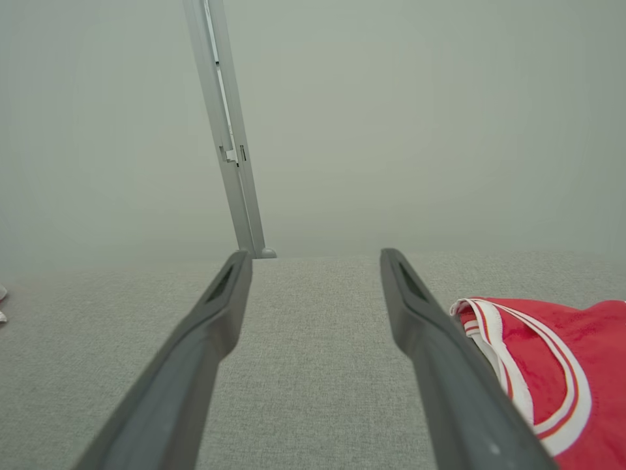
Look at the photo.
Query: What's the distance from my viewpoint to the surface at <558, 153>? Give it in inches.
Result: 25.9 in
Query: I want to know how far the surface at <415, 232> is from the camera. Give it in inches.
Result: 30.1 in
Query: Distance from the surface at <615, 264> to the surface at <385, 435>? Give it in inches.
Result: 16.4 in
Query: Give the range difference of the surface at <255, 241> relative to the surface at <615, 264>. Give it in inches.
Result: 16.0 in
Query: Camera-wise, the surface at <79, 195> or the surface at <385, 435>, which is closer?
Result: the surface at <385, 435>
